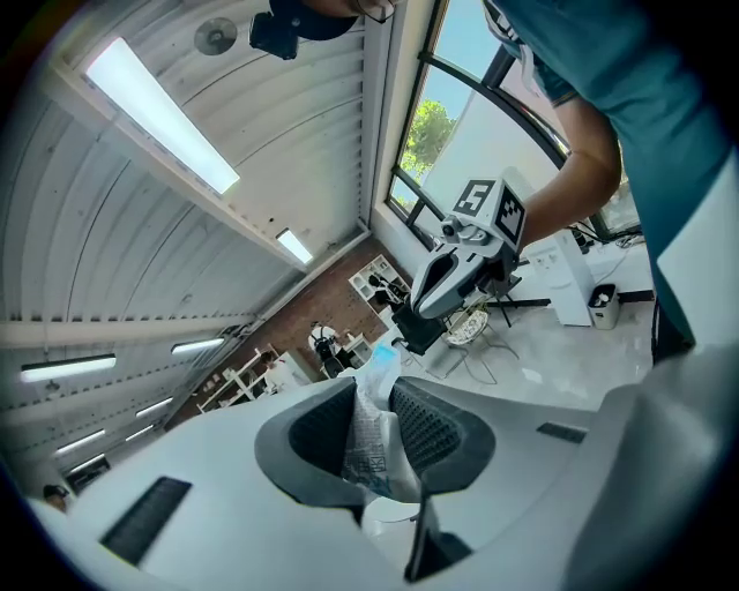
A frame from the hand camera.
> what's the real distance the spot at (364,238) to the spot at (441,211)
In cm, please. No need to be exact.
Around 259 centimeters.
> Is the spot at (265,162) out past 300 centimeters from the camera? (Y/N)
N
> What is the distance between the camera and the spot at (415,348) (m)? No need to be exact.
That's 2.19 meters.
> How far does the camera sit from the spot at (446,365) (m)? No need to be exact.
About 2.32 meters.
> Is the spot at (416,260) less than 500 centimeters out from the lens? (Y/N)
Y
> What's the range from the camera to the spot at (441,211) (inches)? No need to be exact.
The depth is 110 inches.
